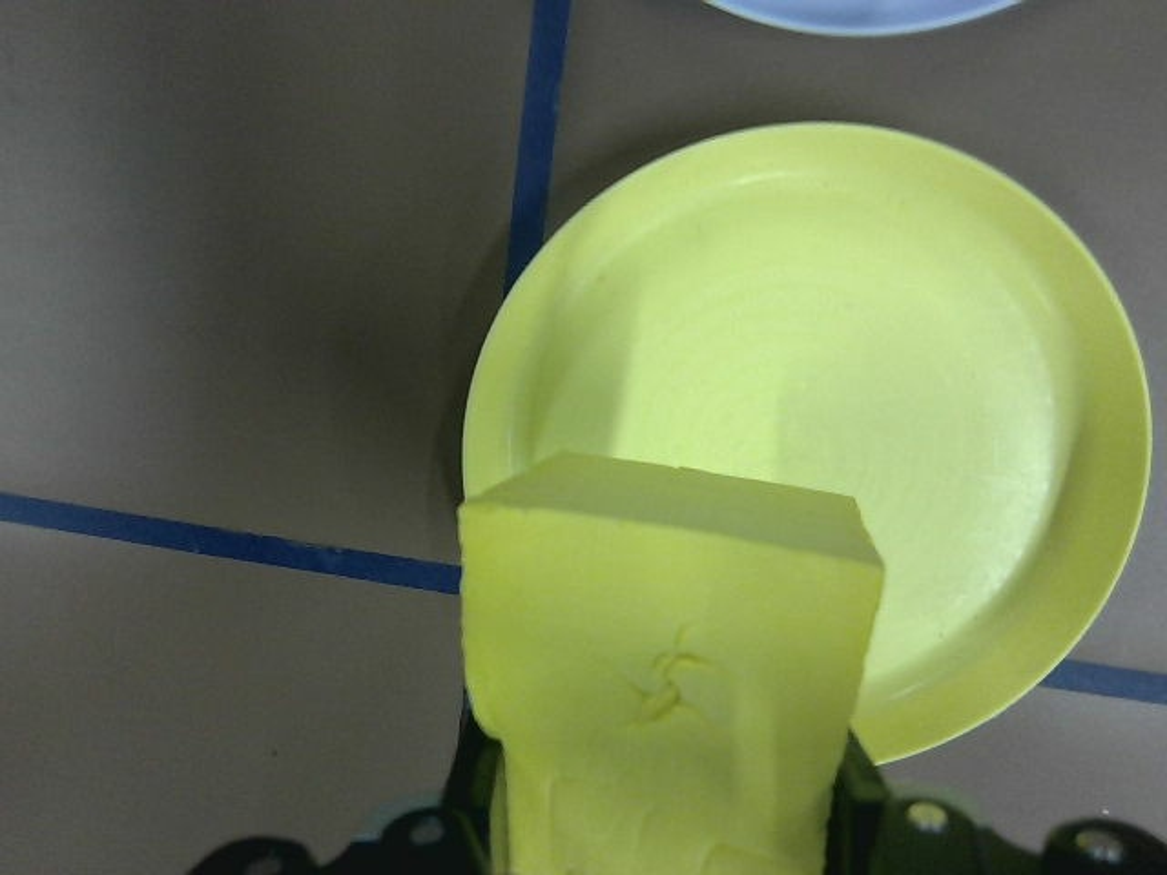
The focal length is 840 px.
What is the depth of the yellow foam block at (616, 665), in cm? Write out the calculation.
Physical size ~ 5.9 cm
Endpoints: (465, 665), (863, 665)
Apparent size = 863 - 465 = 398 px
Depth = focal length * physical size / apparent size = 840 * 5.9 / 398 = 12.5 cm
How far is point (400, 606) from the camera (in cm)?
27.1
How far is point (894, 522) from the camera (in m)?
0.243
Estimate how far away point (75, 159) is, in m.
0.253
